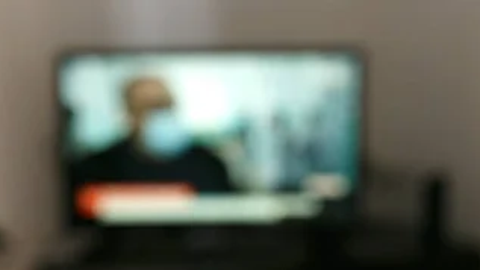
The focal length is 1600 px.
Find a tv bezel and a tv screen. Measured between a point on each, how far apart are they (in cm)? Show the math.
Tv bezel: pixel (197, 49), depth ≈ 368.7 cm
Tv screen: pixel (209, 135), depth ≈ 372.2 cm
Difference in the image plane ≈ 19.7 cm
Depth difference = 372.2 − 368.7 = 3.5 cm
Straight-line distance = √(difference in the image plane² + depth difference²) = √(19.7² + 3.5²) = 20.0 cm
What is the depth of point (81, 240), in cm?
391.1
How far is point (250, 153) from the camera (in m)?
3.74
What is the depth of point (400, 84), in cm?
397.9
